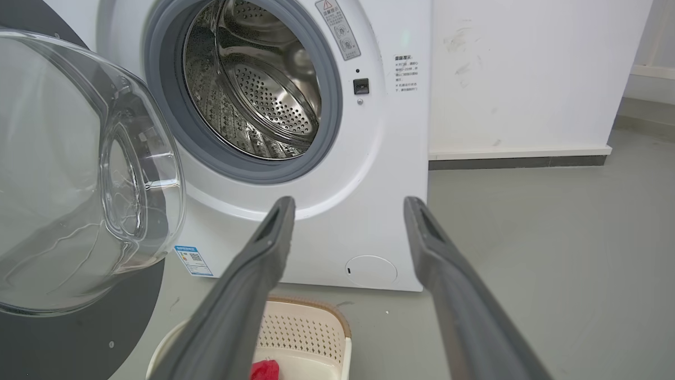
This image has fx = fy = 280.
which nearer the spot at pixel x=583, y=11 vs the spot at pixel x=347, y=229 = The spot at pixel x=347, y=229.
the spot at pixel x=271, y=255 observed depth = 9cm.
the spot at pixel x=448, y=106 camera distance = 95cm.
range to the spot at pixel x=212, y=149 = 56cm.
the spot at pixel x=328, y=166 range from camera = 50cm.
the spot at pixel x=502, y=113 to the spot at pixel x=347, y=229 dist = 74cm.
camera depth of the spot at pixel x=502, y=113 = 93cm.
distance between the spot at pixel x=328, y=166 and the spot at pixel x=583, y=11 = 88cm.
